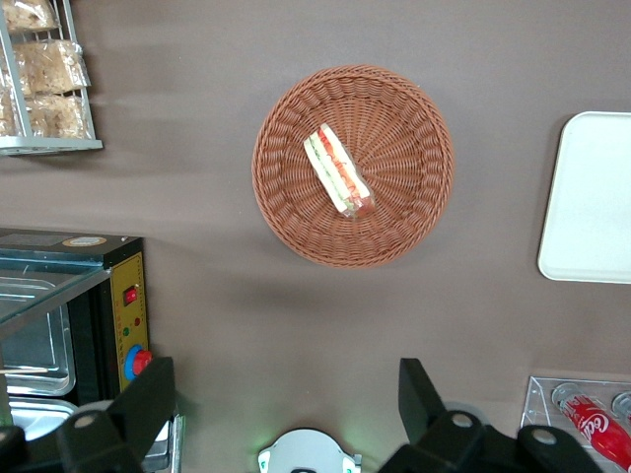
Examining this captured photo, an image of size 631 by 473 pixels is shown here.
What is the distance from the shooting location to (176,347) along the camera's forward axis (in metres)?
0.708

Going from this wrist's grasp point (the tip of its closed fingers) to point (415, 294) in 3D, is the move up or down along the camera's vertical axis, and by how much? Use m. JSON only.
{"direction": "down", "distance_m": 0.038}

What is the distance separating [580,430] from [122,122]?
900 mm

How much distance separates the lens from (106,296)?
0.556 m

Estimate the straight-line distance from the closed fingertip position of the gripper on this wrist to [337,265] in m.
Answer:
0.433

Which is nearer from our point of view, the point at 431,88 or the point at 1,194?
the point at 431,88

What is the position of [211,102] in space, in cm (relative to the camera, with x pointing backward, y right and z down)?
(-60.0, -16.8, -21.8)

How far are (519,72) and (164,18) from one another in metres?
0.539

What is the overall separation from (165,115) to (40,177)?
0.246 m

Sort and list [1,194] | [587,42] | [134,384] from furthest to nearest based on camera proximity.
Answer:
1. [1,194]
2. [587,42]
3. [134,384]

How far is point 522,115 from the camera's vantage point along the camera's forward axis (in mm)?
579

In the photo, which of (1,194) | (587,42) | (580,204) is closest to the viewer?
(587,42)

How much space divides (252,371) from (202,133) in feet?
1.415

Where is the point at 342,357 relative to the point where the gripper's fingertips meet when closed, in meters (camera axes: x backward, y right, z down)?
(-0.531, 0.056, 0.158)

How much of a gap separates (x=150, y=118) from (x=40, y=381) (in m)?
0.456

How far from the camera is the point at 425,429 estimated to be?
11.2 centimetres

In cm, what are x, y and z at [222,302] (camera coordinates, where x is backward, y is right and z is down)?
(-68.1, -17.1, 10.8)

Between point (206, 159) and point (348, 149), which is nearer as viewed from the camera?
point (348, 149)

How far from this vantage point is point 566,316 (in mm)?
652

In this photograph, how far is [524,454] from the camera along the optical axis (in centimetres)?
9.4

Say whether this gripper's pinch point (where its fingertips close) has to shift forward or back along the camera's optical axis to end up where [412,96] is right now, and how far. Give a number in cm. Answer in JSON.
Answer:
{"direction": "forward", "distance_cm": 36.2}

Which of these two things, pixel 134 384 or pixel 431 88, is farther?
pixel 431 88

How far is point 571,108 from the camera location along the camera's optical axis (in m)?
0.573

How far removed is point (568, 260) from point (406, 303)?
0.272 metres

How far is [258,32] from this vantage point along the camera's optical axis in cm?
57.2

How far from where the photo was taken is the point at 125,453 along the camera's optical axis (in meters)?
0.085

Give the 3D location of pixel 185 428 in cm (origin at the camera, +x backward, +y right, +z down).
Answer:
(-75.0, -26.1, 36.8)
